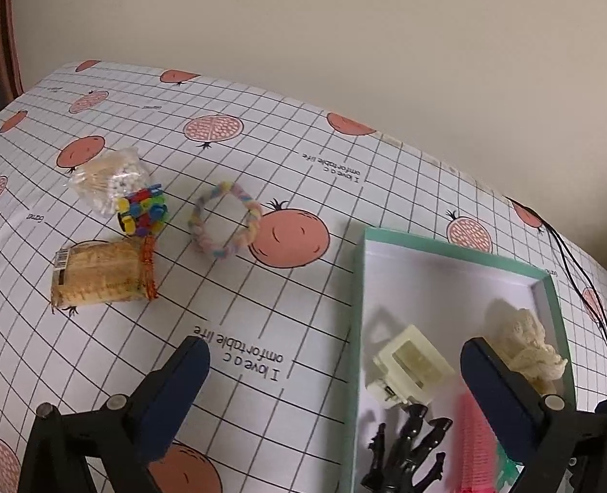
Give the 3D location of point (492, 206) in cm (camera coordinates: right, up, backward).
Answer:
(25.1, 5.5, -33.6)

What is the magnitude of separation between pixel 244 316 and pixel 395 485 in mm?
157

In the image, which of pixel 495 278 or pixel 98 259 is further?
pixel 495 278

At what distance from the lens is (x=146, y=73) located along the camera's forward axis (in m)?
0.40

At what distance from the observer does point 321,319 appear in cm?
21.9

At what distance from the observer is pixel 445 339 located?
0.719 ft

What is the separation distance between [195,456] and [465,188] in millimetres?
407

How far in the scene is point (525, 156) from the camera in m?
0.34

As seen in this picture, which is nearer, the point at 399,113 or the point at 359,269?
the point at 359,269

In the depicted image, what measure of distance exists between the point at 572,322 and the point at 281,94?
53.0 centimetres

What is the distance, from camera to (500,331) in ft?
0.75

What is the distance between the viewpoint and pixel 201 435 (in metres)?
0.16

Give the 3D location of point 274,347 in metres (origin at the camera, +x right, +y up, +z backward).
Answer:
(-0.021, -0.071, -0.201)

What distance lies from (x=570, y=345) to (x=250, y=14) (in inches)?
25.07

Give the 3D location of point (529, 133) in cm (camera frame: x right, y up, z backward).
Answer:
(32.4, 17.1, -31.8)

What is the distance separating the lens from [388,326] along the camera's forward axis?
22.0 cm

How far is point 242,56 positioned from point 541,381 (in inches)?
22.06

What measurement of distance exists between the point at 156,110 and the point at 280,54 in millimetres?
197

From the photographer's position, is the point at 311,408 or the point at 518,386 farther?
the point at 311,408

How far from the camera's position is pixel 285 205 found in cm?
27.6

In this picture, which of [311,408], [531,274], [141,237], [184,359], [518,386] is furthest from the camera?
[531,274]

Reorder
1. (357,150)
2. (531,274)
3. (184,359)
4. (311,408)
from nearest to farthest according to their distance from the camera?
1. (184,359)
2. (311,408)
3. (531,274)
4. (357,150)

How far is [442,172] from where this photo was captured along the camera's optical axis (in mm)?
353
